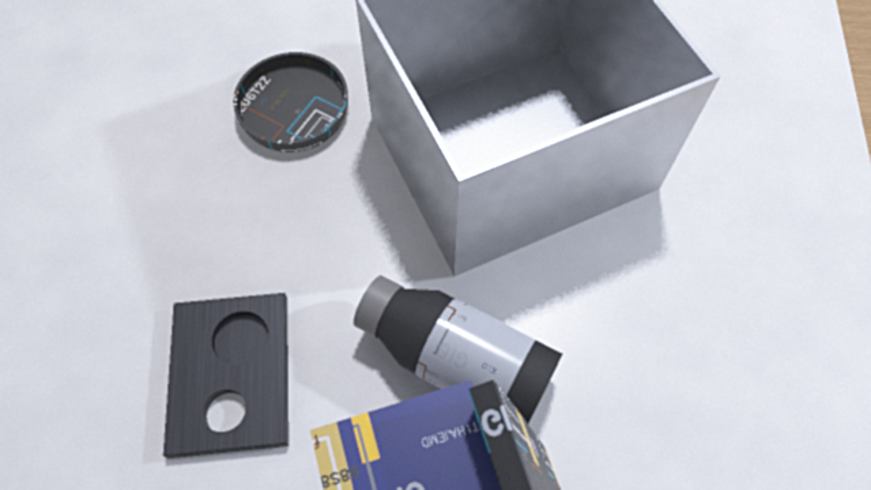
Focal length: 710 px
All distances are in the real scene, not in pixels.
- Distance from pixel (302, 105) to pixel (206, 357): 6.7 inches
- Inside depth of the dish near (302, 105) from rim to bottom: 0.4 inches
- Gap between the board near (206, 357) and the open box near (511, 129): 3.5 inches
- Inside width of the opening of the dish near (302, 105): 2.6 inches
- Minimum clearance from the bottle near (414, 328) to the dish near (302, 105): 4.2 inches
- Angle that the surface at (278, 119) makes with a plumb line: 90°
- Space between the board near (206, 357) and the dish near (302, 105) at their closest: 3.7 inches
